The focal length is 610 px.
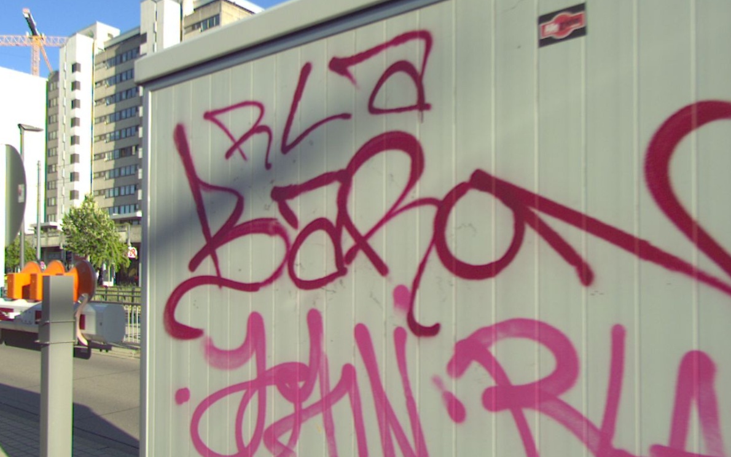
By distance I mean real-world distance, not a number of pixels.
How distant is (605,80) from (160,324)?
16032 mm

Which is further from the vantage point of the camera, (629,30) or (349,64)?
(349,64)

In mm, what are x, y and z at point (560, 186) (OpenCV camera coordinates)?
(392, -82, 1336)

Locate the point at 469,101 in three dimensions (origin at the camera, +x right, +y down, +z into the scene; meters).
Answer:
(0.22, -0.27, 1.39)

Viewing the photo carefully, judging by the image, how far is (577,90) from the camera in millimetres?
1334

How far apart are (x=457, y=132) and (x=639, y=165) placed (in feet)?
1.17

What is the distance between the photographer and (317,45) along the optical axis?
5.64ft

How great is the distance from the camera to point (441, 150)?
1.41 metres

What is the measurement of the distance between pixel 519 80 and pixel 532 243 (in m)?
0.36

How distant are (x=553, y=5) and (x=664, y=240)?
1.82ft

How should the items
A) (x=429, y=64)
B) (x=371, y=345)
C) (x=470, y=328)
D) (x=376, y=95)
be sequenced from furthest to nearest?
(x=470, y=328) > (x=371, y=345) > (x=376, y=95) > (x=429, y=64)

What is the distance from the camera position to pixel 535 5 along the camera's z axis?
1.39m

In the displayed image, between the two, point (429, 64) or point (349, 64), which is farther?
point (349, 64)

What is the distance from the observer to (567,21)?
4.46 feet

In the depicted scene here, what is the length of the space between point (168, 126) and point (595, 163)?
1508 millimetres

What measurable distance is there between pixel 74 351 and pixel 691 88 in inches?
435

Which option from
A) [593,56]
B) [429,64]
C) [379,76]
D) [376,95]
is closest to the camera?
[593,56]

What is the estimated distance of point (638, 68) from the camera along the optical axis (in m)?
1.31

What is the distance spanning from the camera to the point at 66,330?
38.7 ft

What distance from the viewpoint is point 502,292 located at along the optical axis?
153ft

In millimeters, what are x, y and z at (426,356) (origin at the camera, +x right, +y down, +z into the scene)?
(897, 1916, 9544)

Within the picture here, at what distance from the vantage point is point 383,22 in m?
1.56

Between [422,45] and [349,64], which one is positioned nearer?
[422,45]
